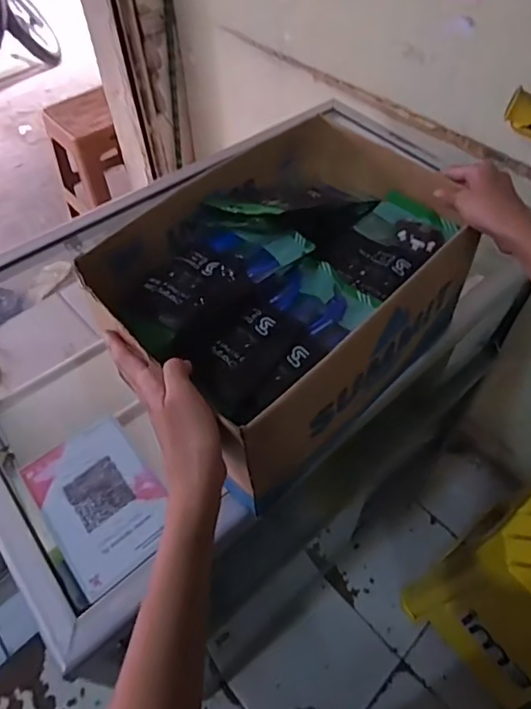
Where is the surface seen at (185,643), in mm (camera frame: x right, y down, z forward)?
(-48, 173, 338)

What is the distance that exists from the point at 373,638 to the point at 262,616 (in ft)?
0.805

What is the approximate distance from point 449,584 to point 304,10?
3.710ft

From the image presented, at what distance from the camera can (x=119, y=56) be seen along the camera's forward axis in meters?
1.260

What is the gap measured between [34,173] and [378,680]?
7.102 ft

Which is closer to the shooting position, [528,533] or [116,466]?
[116,466]

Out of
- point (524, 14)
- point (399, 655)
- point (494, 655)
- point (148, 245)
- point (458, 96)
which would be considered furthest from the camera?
point (399, 655)

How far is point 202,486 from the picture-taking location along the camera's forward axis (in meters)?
0.349

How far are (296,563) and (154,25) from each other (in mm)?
1358

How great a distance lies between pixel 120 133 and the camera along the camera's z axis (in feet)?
5.018

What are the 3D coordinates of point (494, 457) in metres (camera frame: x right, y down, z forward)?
(0.621, 0.271, 1.412)

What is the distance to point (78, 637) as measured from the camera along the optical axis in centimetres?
45.8

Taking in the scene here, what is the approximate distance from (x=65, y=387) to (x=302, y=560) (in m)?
0.694

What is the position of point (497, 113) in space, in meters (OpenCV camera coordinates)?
(0.370, -0.384, 0.772)

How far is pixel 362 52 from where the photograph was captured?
88.6 centimetres

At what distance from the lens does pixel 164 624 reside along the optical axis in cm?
33.4

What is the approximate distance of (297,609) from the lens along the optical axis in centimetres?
122.8

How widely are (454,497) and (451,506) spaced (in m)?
0.023

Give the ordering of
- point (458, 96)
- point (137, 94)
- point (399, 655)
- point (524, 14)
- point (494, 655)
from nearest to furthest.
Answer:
point (524, 14), point (458, 96), point (494, 655), point (399, 655), point (137, 94)

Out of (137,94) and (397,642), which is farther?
(137,94)

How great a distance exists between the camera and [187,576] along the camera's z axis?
34.3 centimetres

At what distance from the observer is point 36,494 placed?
528 millimetres

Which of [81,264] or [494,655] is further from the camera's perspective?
[494,655]
